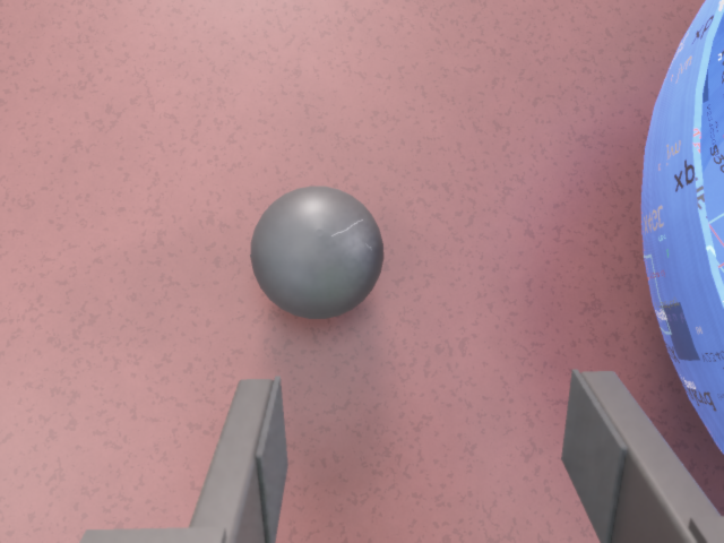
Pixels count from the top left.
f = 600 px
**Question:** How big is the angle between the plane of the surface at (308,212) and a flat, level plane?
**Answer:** ~22 deg

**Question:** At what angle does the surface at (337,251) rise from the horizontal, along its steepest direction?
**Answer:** ~22 deg

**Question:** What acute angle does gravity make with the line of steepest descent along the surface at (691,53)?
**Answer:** ~2 deg

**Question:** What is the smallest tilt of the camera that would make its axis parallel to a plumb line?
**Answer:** ~15 deg

